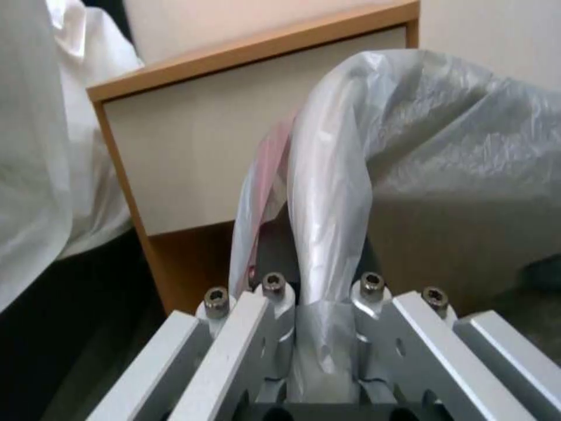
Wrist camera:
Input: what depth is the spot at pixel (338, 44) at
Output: 0.304 meters.
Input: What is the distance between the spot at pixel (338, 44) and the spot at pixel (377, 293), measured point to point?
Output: 0.261 meters.
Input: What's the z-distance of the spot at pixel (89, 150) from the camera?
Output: 0.394 meters.
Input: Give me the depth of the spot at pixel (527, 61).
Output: 0.576 meters.
